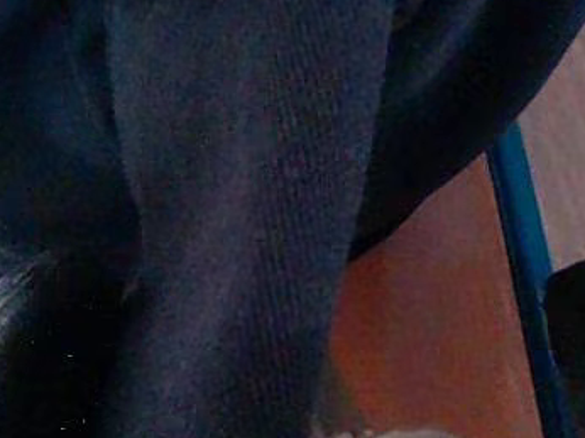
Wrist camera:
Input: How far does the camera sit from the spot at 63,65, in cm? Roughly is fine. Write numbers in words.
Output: ten centimetres
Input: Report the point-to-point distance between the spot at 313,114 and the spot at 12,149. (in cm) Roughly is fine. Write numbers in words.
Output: six centimetres
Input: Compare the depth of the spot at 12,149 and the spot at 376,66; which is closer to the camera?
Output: the spot at 376,66
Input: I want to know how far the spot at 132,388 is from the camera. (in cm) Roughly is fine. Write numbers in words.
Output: seven centimetres
